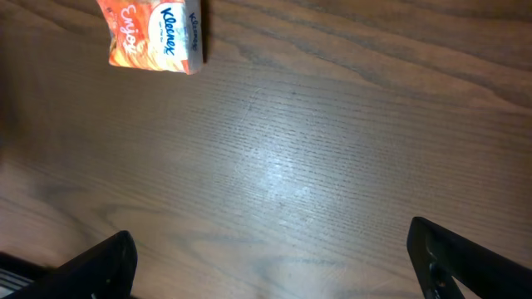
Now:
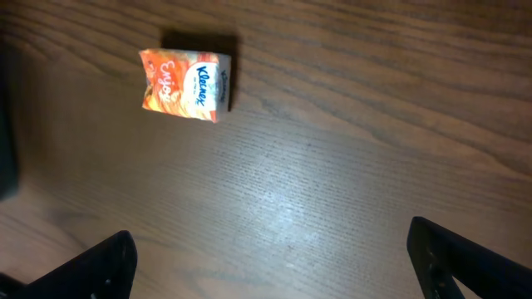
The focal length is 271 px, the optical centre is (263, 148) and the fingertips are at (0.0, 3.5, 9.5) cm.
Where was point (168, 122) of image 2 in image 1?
[141, 80]
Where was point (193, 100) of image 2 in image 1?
[161, 49]
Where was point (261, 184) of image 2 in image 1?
[246, 140]
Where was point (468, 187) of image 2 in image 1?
[464, 126]
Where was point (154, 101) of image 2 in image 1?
[120, 55]
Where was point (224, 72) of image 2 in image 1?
[193, 15]
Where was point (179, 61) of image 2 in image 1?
[140, 4]
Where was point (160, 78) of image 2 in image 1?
[122, 26]
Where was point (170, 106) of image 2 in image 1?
[138, 59]
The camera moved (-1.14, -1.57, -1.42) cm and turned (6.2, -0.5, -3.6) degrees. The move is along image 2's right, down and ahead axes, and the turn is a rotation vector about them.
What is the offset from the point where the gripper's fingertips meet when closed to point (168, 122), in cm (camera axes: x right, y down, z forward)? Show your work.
Match in image 1: (141, 80)
Lens distortion: small
With the camera's turn undone = (141, 80) rotated by (-6.2, 0.5, 3.6) degrees = (150, 103)
Shift in y = 103 − 122 = -19 px
Pixels from centre = 103 − 148 = -45 px
Depth = (focal length × move down − pixels from centre × move ahead) / shift = (271 × (-1.57) − (-45) × (-1.42)) / (-19) = (-425.47 − 63.9) / (-19) = -489.37 / (-19) = 25.8 cm
Right of the camera = (x − centre x) × depth / focal length = (168 − 263) × 25.8 / 271 = -9.0 cm
Down from the camera = (y − centre y) × depth / focal length = (122 − 148) × 25.8 / 271 = -2.5 cm
From the fingertips = (right, down, depth) − fingertips = (-9.0, -2.5, 25.8) − (0.0, 3.5, 9.5) = (-9.0, -6.0, 16.3) cm
Between the fingers? no
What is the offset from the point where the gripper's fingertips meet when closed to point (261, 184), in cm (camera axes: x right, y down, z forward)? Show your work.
Match in image 1: (246, 140)
Lens distortion: small
With the camera's turn undone = (246, 140) rotated by (-6.2, 0.5, 3.6) degrees = (248, 168)
Shift in y = 168 − 184 = -16 px
Pixels from centre = 168 − 148 = 20 px
Depth = (focal length × move down − pixels from centre × move ahead) / shift = (271 × (-1.57) − 20 × (-1.42)) / (-16) = (-425.47 − (-28.4)) / (-16) = -397.07 / (-16) = 24.8 cm
Right of the camera = (x − centre x) × depth / focal length = (261 − 263) × 24.8 / 271 = -0.2 cm
Down from the camera = (y − centre y) × depth / focal length = (184 − 148) × 24.8 / 271 = 3.3 cm
From the fingertips = (right, down, depth) − fingertips = (-0.2, 3.3, 24.8) − (0.0, 3.5, 9.5) = (-0.2, -0.2, 15.3) cm
Between the fingers? no
